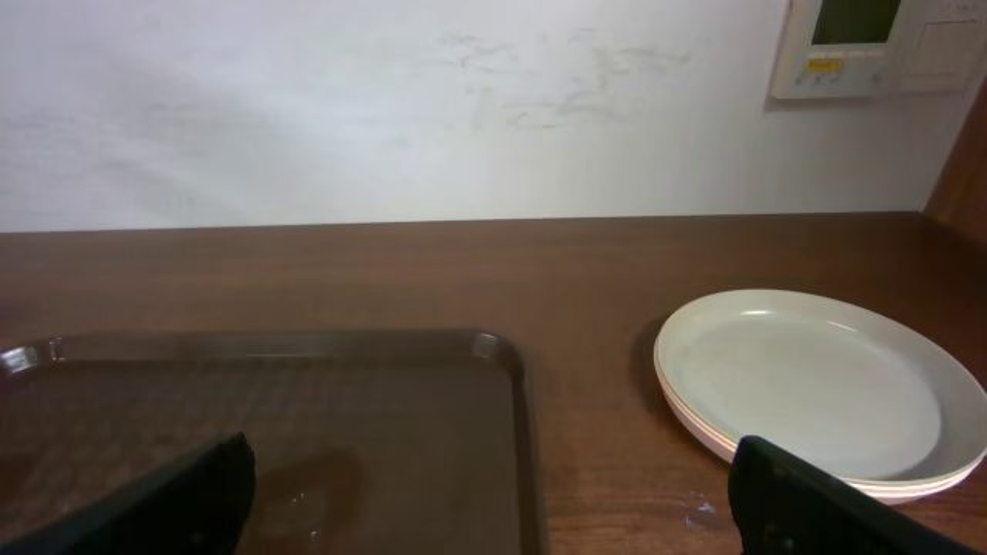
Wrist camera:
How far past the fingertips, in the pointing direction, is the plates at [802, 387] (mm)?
206 mm
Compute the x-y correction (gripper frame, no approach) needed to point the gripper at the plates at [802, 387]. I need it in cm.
21.2 cm to the right / 13.9 cm down
